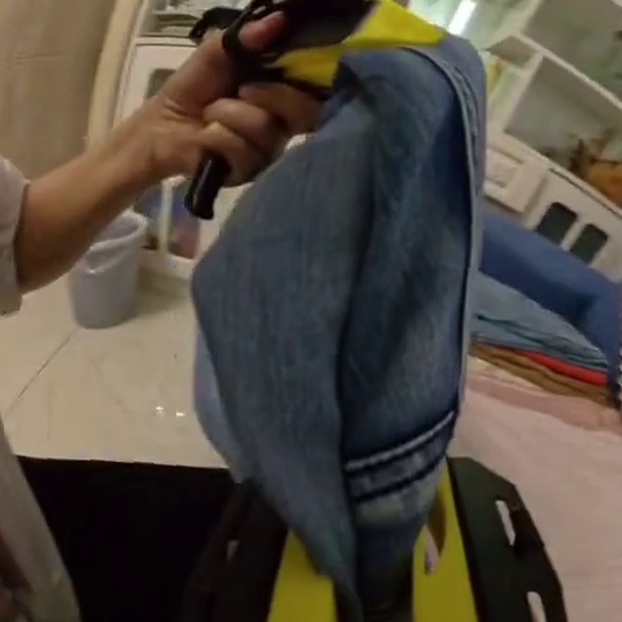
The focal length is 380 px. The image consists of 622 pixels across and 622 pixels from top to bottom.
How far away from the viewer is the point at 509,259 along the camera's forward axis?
1.144m

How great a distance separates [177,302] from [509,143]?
1.494 metres

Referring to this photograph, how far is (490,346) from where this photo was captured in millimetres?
913

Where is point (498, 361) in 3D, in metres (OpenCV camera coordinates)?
(0.465, 0.105, 0.878)

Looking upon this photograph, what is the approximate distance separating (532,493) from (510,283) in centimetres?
81.0

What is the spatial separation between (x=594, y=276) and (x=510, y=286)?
331mm

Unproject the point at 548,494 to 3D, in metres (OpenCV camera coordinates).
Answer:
(0.409, 0.294, 0.513)

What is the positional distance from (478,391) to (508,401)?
7.3 cm

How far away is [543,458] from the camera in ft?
1.937

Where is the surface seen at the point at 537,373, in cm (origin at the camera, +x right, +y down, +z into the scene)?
(56.6, 12.7, 84.6)

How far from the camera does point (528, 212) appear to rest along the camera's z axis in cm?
139.3

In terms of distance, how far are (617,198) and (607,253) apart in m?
0.256

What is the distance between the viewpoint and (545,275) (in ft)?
3.693

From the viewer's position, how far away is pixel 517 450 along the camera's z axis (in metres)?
0.598

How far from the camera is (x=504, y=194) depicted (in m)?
1.376

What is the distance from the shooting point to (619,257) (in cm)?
134.1

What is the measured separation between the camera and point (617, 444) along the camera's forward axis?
65.4 centimetres

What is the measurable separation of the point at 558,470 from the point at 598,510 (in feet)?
0.372
